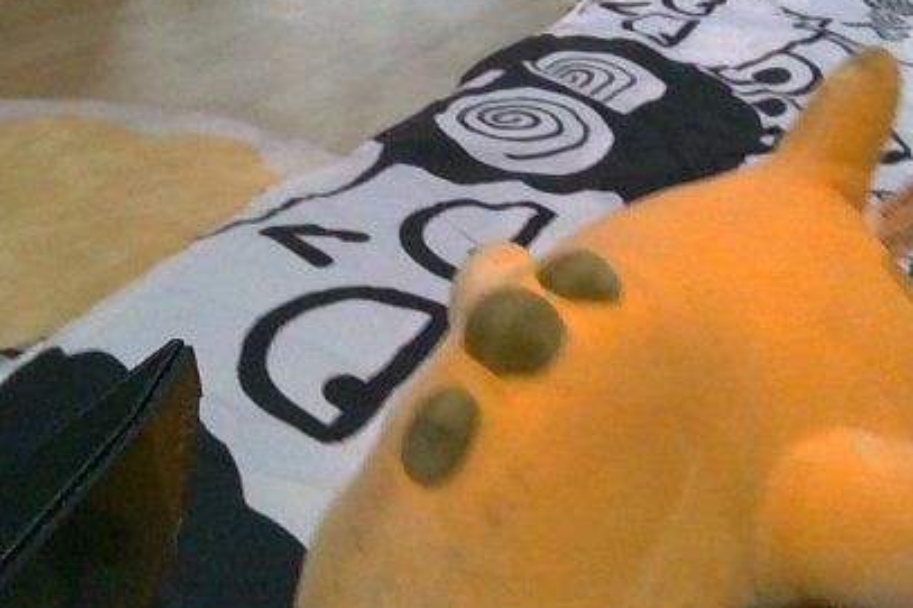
Q: How far must the arm move sideways so the gripper is aligned with the plush at pixel x=665, y=461?
A. 3.3 cm left
B. 3.3 cm right
A: B
Q: Up or down in my own frame, to aim at the plush at pixel x=665, y=461?
A. up
B. down
A: B
Q: How far must the jaws travel forward to reach the level of the plush at pixel x=665, y=461?
A. 20.9 cm
B. 3.7 cm
C. 11.8 cm
D. 6.6 cm
A: D
